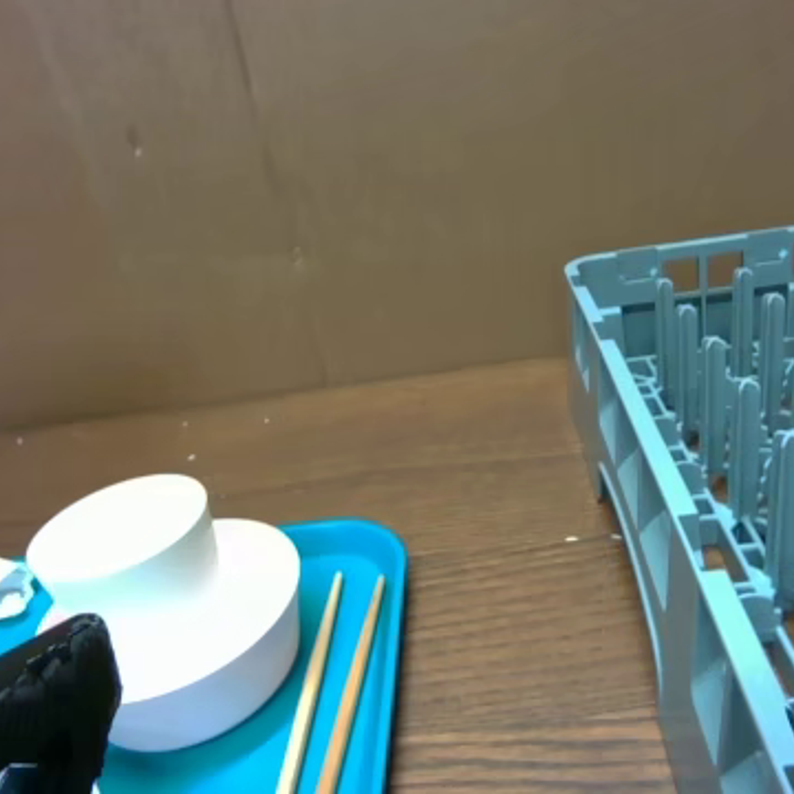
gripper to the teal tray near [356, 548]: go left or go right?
Easy: left.
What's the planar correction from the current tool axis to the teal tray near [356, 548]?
It's 0.058 m left and 0.180 m down in the gripper's frame.
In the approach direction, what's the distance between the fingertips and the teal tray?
Close to 0.265 m.
